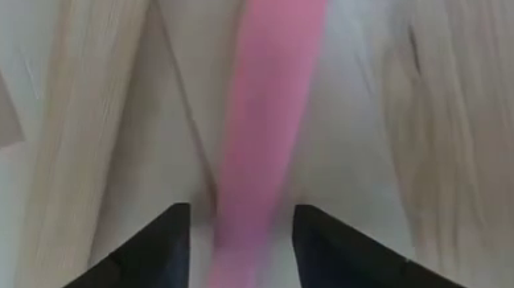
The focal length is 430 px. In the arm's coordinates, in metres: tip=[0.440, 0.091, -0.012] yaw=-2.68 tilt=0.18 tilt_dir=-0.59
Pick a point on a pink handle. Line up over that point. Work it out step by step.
Pink handle: pixel (237, 266)
Spot straight below the gripper: (245, 221)
Error right in the picture ≈ -0.002 m
Error up in the picture ≈ -0.013 m
Picture right, in the arm's axes = (cos(yaw), sin(yaw)) = (cos(-2.68), sin(-2.68)) = (-0.895, -0.445)
Picture up, in the arm's axes = (-sin(yaw), cos(yaw)) = (0.445, -0.895)
Move = error right × picture right + error up × picture up = -0.002 × (-0.895, -0.445) + (-0.013) × (0.445, -0.895) = (-0.004, 0.013) m
Goal = tip + move = (0.440, 0.091) + (-0.004, 0.013) = (0.436, 0.104) m
Length of the move = √((-0.004)² + 0.013²) = 0.014 m
Already lined up (within 0.02 m)? 0.014 < 0.02, so yes
